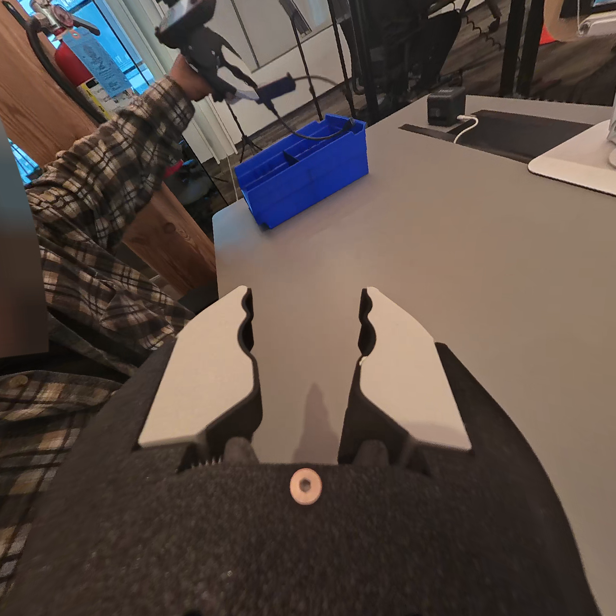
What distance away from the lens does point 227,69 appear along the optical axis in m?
0.498

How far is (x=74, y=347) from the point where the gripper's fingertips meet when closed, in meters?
0.287

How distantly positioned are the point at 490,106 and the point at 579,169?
0.338m

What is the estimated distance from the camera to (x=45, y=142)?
61.4 cm

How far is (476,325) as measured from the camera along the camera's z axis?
291 millimetres

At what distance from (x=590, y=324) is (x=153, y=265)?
1.027 m

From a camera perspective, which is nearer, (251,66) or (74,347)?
(74,347)

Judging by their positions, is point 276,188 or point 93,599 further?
point 276,188

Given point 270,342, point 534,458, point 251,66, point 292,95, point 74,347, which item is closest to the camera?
point 534,458

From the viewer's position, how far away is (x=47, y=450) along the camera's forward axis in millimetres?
236

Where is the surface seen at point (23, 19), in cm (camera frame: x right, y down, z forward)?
(-61.3, -62.2, 55.7)

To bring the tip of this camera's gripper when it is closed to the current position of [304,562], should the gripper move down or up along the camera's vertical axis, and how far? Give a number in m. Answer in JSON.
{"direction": "down", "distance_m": 0.049}

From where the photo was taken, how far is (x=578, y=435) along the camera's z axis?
0.672 ft

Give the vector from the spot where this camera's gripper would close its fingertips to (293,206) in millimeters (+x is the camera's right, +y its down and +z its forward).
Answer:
(-33, -222, 444)

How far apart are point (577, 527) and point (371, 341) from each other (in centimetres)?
22.9

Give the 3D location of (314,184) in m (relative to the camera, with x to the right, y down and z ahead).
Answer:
(0.014, -0.272, 0.571)

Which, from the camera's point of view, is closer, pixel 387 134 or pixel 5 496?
pixel 5 496

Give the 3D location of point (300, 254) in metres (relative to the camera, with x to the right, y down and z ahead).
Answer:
(-0.015, -0.104, 0.502)

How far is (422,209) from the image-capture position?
451mm

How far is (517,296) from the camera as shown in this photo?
0.962 ft

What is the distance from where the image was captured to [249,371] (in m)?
0.078

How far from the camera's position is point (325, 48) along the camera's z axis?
158.79 inches

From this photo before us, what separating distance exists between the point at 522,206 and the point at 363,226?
0.233 meters

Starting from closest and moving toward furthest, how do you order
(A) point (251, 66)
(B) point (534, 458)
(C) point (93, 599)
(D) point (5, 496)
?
1. (C) point (93, 599)
2. (B) point (534, 458)
3. (D) point (5, 496)
4. (A) point (251, 66)

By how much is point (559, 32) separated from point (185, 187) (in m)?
2.689

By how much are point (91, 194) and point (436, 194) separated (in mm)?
603

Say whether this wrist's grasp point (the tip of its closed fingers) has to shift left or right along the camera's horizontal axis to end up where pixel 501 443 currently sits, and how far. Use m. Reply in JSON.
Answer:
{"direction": "right", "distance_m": 0.045}
